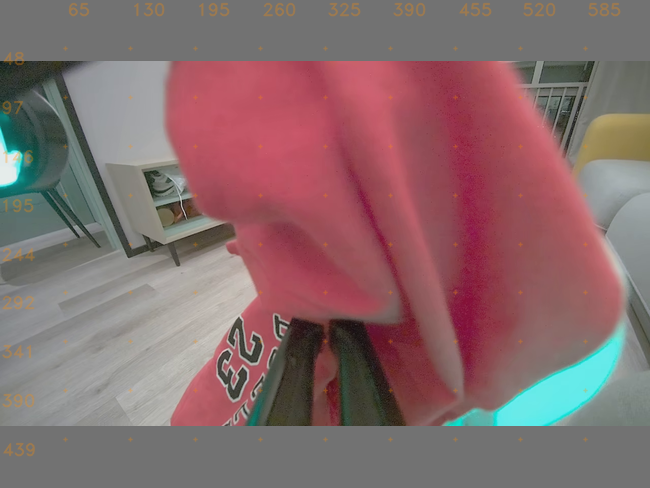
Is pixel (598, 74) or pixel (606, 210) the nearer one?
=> It's pixel (606, 210).
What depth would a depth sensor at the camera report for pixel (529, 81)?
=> Pixel (529, 81) sits about 2.88 metres away.
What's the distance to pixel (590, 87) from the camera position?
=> Somewhere near 2.36 metres.
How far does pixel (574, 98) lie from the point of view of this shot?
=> It's 2.54 metres away.
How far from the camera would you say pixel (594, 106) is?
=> Its depth is about 2.37 metres.
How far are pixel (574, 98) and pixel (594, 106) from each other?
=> Close to 0.25 metres.
